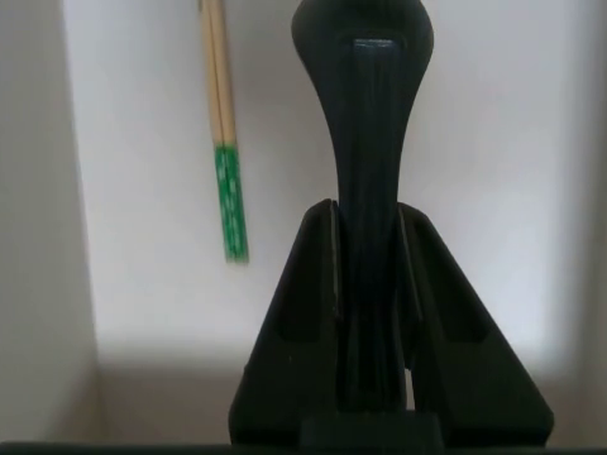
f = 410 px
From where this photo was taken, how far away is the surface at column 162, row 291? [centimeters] That's 27.4 cm.
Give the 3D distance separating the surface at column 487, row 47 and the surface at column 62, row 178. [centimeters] Best guess: 25.7 cm.
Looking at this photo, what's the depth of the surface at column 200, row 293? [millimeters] The camera is 271 mm from the surface at column 200, row 293.
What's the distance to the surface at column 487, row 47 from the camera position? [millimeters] Maybe 225 mm.
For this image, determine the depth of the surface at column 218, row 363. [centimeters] It's 27.9 cm away.
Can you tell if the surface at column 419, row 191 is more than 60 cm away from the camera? no
